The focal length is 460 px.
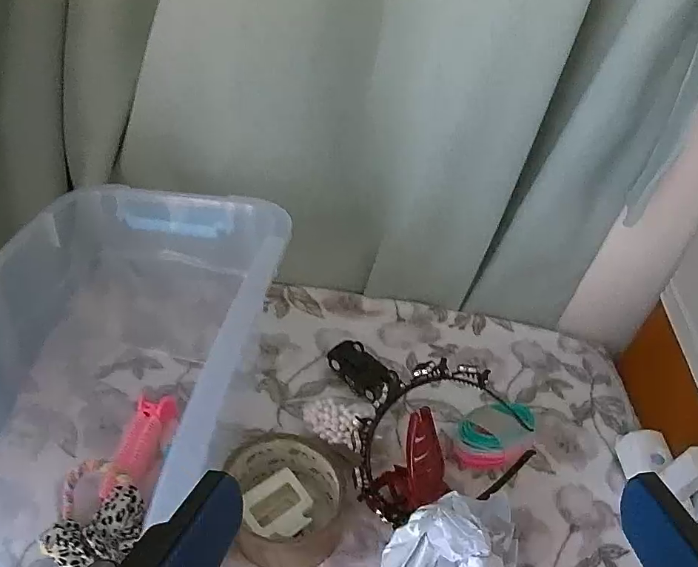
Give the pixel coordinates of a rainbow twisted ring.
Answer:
[80, 485]

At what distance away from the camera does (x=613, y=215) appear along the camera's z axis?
0.410 metres

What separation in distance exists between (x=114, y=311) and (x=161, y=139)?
17.8 cm

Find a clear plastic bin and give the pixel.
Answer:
(252, 252)

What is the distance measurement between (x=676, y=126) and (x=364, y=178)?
280 millimetres

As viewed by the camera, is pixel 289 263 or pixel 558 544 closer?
pixel 558 544

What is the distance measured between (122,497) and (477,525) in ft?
0.789

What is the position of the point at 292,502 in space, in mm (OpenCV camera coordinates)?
(-46, 157, 304)

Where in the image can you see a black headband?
[432,377]

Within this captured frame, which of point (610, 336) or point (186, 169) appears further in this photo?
point (610, 336)

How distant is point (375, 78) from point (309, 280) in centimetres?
22.8

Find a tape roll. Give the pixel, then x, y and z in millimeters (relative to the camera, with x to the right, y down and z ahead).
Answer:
[290, 554], at (-47, 184, 275)

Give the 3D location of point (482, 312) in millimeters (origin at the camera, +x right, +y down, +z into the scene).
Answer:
(151, 32, 501)

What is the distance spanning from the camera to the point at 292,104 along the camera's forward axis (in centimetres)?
36.1

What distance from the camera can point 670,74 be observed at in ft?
0.950

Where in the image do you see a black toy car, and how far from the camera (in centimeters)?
[361,367], 41.7 centimeters

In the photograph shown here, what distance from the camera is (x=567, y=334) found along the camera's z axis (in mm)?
520

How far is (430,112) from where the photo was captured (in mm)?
355

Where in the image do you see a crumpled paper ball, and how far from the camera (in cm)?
(443, 560), 23.1 cm

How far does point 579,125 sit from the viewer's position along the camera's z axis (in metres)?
0.334

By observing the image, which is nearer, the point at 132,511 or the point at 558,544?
the point at 132,511

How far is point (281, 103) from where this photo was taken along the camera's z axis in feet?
1.180

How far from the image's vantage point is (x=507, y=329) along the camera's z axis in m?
0.514
